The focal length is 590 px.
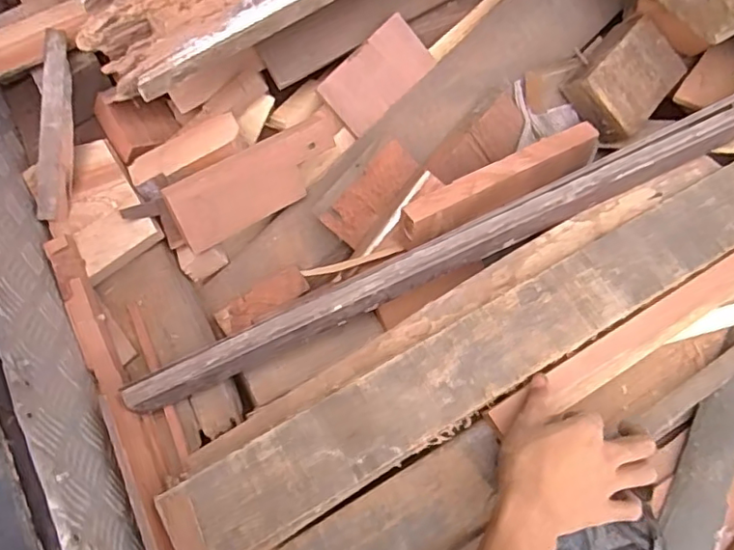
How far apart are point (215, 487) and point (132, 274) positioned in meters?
0.27

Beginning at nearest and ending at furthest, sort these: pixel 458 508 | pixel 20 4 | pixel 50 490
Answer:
pixel 50 490 < pixel 458 508 < pixel 20 4

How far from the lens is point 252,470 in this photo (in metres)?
0.50

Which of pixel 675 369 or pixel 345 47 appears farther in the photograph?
pixel 345 47

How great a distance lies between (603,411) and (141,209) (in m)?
0.52

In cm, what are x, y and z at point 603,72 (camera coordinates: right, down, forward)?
(25.5, -21.8, 64.4)

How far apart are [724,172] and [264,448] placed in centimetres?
55.8

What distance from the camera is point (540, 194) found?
586 mm

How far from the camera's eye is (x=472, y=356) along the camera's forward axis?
1.793 feet

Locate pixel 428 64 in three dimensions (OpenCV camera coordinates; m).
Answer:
(0.072, -0.248, 0.694)

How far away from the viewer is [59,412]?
49.7 cm

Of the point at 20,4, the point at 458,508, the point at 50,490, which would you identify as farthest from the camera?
the point at 20,4

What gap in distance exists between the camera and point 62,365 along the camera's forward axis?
1.737 ft

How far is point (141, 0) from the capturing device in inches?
22.85

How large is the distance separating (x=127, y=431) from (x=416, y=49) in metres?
0.52

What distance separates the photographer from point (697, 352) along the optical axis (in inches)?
23.77

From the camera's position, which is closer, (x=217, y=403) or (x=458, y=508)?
(x=458, y=508)

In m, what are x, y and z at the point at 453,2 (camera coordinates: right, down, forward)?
(0.108, -0.341, 0.739)

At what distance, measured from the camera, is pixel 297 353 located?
625mm

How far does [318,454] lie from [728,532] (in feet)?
1.17

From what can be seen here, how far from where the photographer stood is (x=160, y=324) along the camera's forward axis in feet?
1.99

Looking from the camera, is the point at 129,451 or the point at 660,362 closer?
the point at 129,451

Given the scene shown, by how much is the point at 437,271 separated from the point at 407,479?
0.20 m
